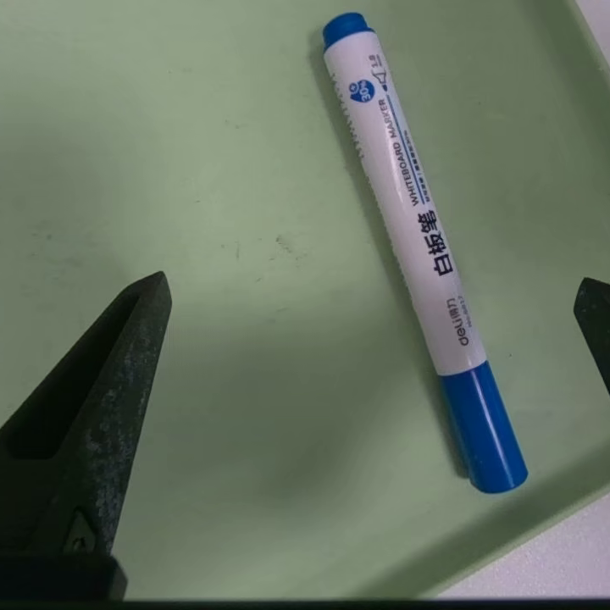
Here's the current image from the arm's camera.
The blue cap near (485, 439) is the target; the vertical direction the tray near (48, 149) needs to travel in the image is down.
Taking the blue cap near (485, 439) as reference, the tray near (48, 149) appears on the left side in the photo.
